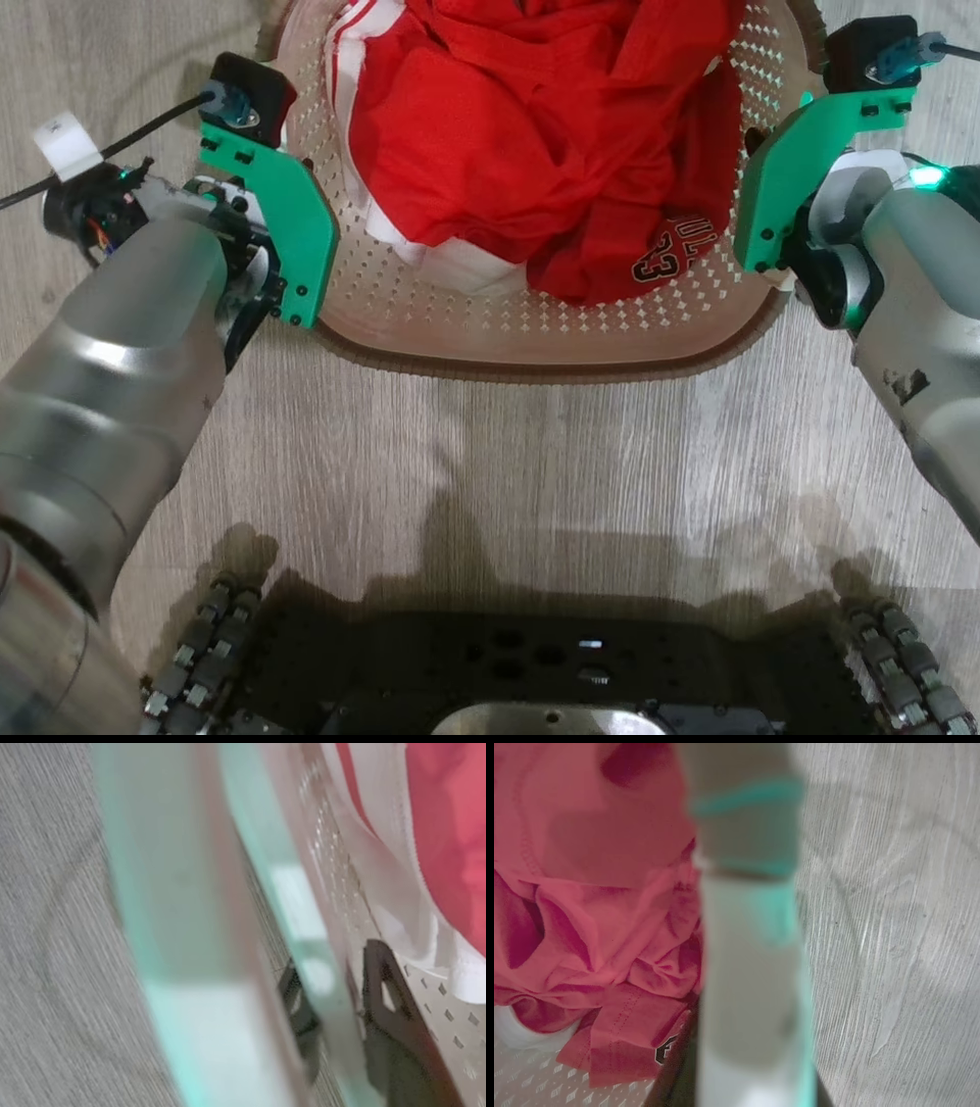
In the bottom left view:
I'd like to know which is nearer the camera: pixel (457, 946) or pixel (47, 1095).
pixel (457, 946)

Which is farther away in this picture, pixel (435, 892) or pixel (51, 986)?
pixel (51, 986)

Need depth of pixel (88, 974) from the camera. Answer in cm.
29.1 cm

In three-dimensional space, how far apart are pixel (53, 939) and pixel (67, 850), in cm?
5.3 cm

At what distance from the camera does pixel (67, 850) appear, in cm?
27.4 cm

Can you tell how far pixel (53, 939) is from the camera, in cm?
28.9 cm

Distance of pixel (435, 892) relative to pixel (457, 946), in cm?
3.1 cm

